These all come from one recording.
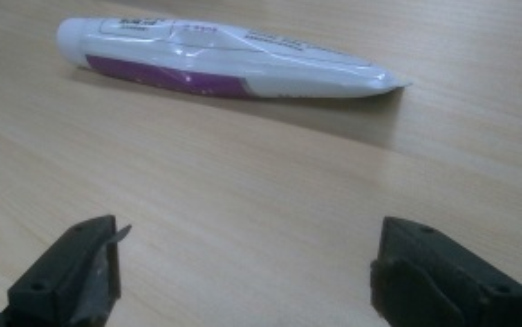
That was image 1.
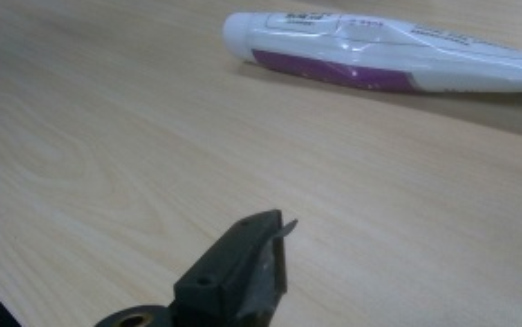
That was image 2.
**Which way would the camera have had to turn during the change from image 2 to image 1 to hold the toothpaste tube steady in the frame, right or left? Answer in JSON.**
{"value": "left"}

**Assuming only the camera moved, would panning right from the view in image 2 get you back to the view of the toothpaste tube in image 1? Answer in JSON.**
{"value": "yes"}

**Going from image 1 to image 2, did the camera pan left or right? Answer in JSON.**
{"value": "left"}

